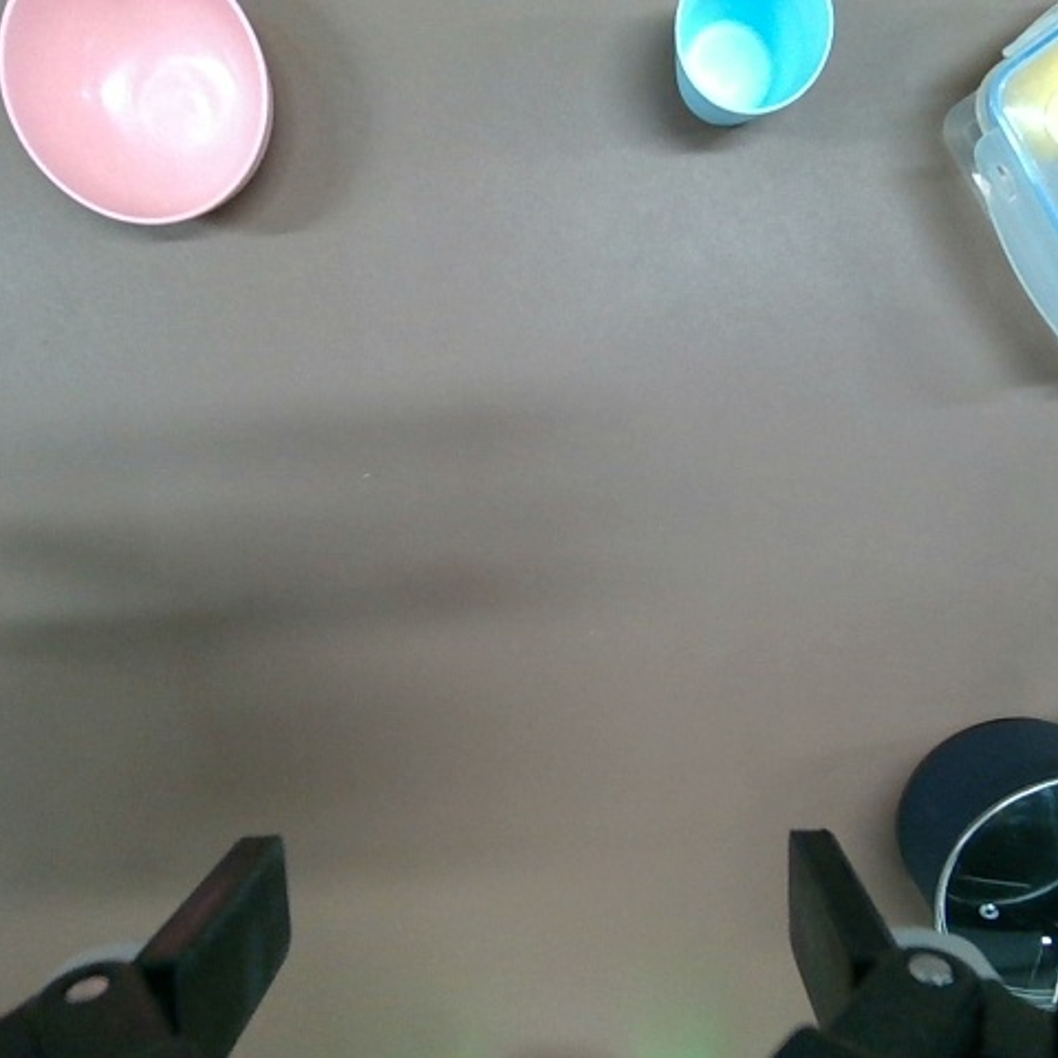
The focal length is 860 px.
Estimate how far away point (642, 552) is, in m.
0.553
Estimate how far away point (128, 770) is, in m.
0.588
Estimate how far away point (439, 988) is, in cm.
64.2
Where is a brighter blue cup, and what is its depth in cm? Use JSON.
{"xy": [752, 56], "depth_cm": 47.3}
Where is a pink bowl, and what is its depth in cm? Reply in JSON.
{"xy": [135, 98], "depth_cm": 46.5}
